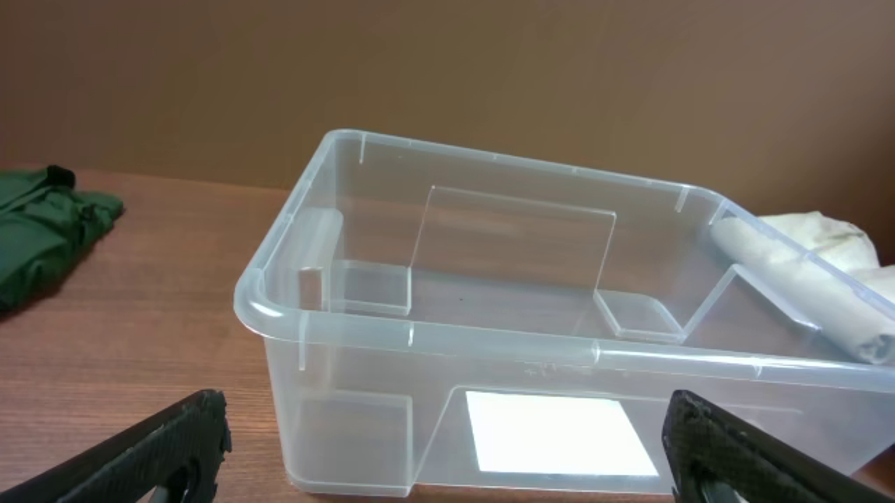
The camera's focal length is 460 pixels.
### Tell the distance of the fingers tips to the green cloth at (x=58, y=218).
Around 440 mm

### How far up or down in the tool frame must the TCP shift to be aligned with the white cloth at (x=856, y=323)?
Down: 100 mm

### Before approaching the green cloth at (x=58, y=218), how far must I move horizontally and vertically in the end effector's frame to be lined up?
Left: 331 mm, then down: 69 mm

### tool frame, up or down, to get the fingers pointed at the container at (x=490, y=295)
Down

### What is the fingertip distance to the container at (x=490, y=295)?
Around 358 mm

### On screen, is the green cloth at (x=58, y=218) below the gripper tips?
No

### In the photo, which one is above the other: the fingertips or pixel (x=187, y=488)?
The fingertips

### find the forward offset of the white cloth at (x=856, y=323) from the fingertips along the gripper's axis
Around 175 mm

